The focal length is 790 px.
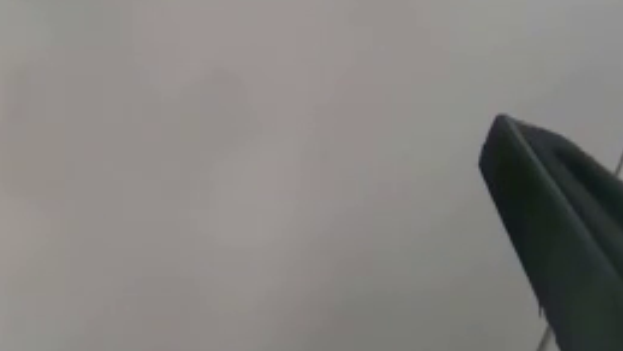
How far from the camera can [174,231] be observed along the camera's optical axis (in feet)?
1.323

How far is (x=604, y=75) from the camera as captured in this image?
39.0 centimetres

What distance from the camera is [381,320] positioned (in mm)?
480

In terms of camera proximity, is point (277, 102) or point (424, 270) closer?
point (277, 102)

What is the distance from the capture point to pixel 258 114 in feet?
1.194

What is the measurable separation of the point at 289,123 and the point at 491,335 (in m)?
0.219

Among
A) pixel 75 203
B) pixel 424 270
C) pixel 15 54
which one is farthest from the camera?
pixel 424 270

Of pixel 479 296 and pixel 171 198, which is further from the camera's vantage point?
pixel 479 296

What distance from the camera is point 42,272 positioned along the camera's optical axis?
1.326 ft

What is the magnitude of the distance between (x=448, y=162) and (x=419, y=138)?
24 millimetres

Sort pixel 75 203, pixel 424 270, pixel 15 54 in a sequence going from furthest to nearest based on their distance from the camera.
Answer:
pixel 424 270, pixel 75 203, pixel 15 54

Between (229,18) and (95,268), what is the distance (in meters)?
0.165

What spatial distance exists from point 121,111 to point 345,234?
0.143 meters

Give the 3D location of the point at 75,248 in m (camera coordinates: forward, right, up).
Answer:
(0.398, -0.124, -0.039)

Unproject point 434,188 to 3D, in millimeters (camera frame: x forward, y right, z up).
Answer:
(417, 60, -7)

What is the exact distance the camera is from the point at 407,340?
0.497m

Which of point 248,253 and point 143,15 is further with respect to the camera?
point 248,253

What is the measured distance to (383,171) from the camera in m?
0.403

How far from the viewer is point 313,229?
420mm

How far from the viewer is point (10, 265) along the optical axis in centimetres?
39.7

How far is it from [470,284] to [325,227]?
0.103 metres

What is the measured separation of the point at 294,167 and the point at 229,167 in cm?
3.2

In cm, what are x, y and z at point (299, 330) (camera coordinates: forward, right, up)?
(47.3, -0.9, -9.2)
